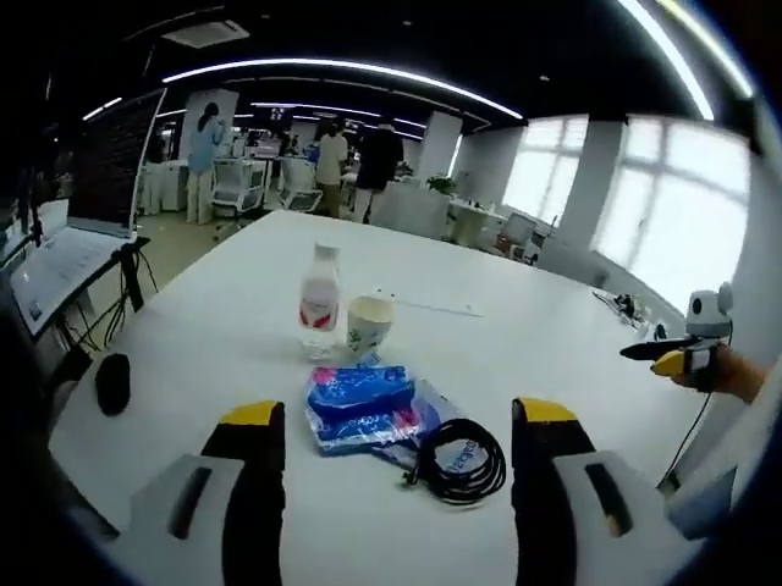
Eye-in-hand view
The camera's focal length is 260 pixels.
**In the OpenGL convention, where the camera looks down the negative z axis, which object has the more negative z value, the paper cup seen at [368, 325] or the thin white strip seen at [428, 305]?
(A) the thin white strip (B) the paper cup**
A

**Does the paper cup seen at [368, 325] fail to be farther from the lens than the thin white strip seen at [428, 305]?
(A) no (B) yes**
B

